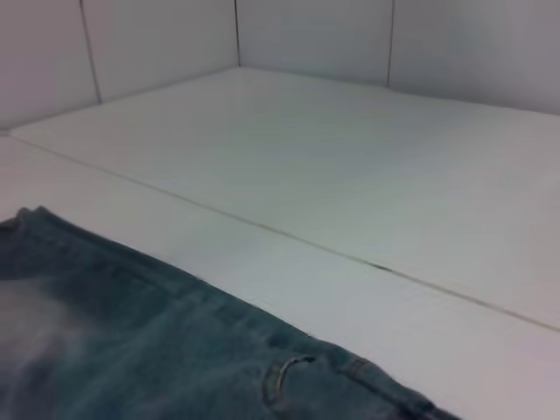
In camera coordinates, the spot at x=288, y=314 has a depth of 42 cm.
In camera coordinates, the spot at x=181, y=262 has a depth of 50 cm.
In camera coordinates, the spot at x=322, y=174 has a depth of 69 cm.
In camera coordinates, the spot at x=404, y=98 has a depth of 102 cm.
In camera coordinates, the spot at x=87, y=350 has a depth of 37 cm.
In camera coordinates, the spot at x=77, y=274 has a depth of 47 cm.
